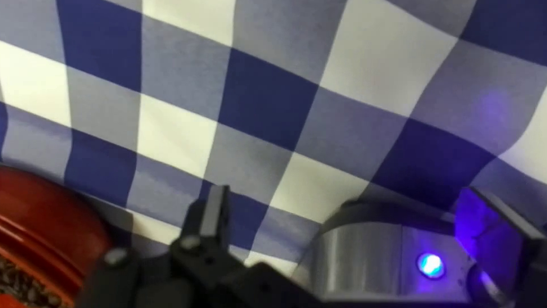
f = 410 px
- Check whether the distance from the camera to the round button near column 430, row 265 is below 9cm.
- no
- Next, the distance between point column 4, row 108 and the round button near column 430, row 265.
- approximately 24.1cm
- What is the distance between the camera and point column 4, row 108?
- approximately 23.7cm
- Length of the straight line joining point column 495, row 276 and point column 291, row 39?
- approximately 11.1cm
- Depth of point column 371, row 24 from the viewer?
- approximately 15.4cm
